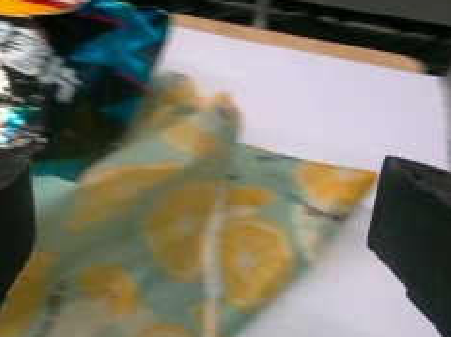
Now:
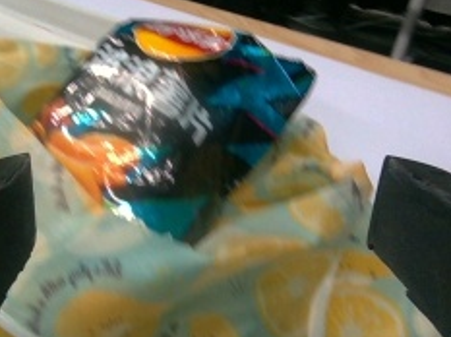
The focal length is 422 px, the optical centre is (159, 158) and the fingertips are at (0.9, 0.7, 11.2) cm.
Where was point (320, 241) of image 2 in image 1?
[195, 161]
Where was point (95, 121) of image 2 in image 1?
out of view
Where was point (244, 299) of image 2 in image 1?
[133, 244]
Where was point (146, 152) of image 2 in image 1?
[8, 114]
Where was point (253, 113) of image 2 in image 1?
[118, 68]
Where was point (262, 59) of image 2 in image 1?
[118, 10]
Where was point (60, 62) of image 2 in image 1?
out of view
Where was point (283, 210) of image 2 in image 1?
[154, 138]
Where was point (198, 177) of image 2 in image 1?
[72, 138]
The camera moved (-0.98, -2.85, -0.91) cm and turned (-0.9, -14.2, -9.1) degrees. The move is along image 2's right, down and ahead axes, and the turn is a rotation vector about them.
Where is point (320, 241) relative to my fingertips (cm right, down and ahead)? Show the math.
In image 1: (195, 161)
Lens distortion: small
Corrected for the turn = (195, 161) rotated by (0.9, 14.2, 9.1) degrees = (304, 169)
Shift in y = 169 - 241 = -72 px
Pixels from centre = 169 - 158 = 11 px
Depth = (focal length * move down - pixels from centre * move ahead) / shift = (422 * (-2.85) - 11 * (-0.91)) / (-72) = (-1202.7 - (-10.01)) / (-72) = -1192.69 / (-72) = 16.6 cm
Right of the camera = (x - centre x) * depth / focal length = (320 - 159) * 16.6 / 422 = 6.3 cm
Down from the camera = (y - centre y) * depth / focal length = (241 - 158) * 16.6 / 422 = 3.3 cm
From the fingertips = (right, down, depth) - fingertips = (6.3, 3.3, 16.6) - (0.9, 0.7, 11.2) = (5.4, 2.6, 5.4) cm
If I closed now, would that point be between the fingertips? no
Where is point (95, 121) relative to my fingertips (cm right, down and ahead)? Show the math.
In image 1: out of view, so can't triangulate
Depth by eye ≈ 23.6 cm
Right of the camera = (x - centre x) * depth / focal length = (95 - 159) * 23.6 / 422 = -3.6 cm
Down from the camera = (y - centre y) * depth / focal length = (121 - 158) * 23.6 / 422 = -2.1 cm
From the fingertips = (right, down, depth) - fingertips = (-3.6, -2.1, 23.6) - (0.9, 0.7, 11.2) = (-4.5, -2.8, 12.4) cm
If I closed now, would that point be between the fingertips? no
